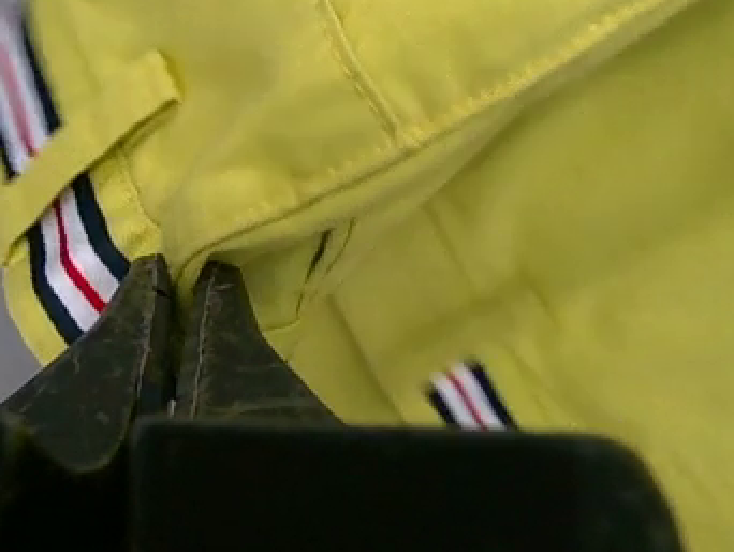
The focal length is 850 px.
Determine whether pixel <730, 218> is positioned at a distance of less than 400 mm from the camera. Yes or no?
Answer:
Yes.
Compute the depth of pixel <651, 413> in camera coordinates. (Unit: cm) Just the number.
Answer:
25.9
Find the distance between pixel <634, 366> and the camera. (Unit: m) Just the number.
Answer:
0.256
